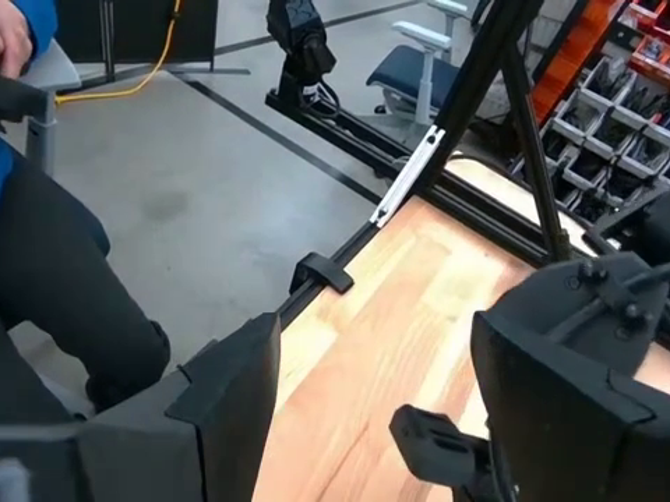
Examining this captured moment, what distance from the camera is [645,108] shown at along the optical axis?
6.020 feet

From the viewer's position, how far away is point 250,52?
8.739ft

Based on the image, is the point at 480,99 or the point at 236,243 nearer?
the point at 480,99

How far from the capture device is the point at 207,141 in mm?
1953

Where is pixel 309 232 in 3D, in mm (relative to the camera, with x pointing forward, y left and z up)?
(1747, 100, 73)

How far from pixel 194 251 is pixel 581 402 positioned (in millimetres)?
1542

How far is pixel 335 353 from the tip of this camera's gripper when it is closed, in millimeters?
336

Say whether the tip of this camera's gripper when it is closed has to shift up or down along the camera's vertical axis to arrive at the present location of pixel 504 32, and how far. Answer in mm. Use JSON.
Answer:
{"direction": "up", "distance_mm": 260}

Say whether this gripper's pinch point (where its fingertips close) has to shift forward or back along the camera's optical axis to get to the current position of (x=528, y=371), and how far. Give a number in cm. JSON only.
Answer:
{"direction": "back", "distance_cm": 2.9}

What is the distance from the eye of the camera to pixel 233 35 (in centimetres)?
276.5

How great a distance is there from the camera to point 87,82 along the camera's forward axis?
6.550 ft

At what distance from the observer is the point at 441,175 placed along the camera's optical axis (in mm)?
685

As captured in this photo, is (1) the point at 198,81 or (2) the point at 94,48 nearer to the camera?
(2) the point at 94,48

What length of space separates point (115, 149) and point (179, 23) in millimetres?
801

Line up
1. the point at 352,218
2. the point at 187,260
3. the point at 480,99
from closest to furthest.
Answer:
the point at 480,99 < the point at 187,260 < the point at 352,218

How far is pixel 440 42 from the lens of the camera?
5.700ft

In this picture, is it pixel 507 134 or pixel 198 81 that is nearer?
pixel 198 81

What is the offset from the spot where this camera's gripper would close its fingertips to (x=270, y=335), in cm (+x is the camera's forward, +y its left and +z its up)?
(-1.9, 2.3, 0.2)

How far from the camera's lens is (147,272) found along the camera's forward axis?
140.7cm

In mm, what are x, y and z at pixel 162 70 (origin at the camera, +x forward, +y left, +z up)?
(2246, 862, 903)

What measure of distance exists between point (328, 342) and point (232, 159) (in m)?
1.61

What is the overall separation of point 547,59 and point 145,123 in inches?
76.04

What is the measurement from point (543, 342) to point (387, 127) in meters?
2.24

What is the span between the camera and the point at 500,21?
494 millimetres

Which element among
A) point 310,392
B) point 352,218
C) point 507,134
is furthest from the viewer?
point 507,134

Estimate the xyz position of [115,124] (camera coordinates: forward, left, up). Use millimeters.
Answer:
(1851, 908, 521)

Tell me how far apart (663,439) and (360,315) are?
42.6 centimetres
